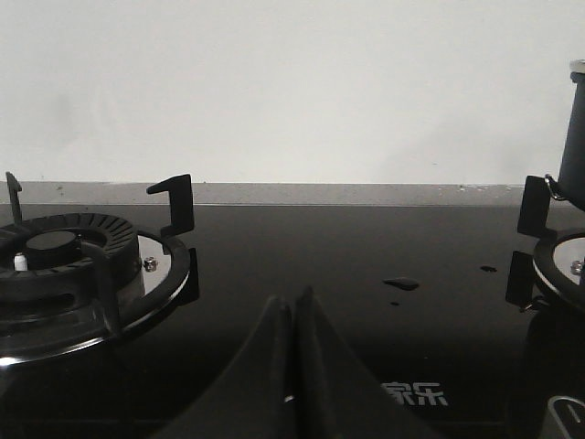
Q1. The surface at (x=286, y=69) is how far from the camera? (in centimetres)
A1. 52.1 centimetres

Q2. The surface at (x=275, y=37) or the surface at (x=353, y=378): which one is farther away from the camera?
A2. the surface at (x=275, y=37)

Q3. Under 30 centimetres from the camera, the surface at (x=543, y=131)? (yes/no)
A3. no

